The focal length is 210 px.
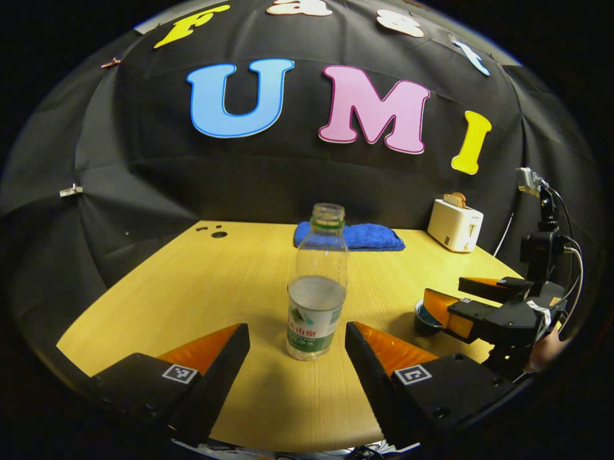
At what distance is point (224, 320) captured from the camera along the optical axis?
0.298 m

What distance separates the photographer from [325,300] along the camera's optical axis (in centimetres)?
18.9

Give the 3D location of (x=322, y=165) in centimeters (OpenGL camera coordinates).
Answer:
(4.7, 22.8, -61.2)

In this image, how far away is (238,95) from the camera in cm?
45.7

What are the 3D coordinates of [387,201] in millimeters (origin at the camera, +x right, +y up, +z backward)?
(289, 116, -695)

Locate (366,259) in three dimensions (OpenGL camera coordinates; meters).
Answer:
(0.162, -0.092, -0.546)

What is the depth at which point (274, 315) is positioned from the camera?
0.325 metres

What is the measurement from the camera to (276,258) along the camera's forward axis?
0.518 meters

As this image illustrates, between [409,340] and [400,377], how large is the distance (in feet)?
0.901

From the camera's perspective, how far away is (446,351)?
22.4 cm

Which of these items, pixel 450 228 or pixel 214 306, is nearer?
pixel 214 306

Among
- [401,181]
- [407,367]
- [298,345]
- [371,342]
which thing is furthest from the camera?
[401,181]

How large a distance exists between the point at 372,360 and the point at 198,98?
742 millimetres

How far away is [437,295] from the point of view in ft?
0.793

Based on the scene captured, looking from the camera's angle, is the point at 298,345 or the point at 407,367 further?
the point at 298,345

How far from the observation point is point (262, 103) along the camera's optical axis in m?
0.480

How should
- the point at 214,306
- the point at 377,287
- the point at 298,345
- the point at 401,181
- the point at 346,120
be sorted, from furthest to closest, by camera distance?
the point at 401,181 → the point at 346,120 → the point at 377,287 → the point at 214,306 → the point at 298,345

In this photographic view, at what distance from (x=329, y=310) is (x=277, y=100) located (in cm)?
59.7

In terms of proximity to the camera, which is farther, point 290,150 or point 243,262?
point 290,150

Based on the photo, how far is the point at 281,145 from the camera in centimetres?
56.7

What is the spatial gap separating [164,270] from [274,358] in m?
0.361

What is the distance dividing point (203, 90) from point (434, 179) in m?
0.864

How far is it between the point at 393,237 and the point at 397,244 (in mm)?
35
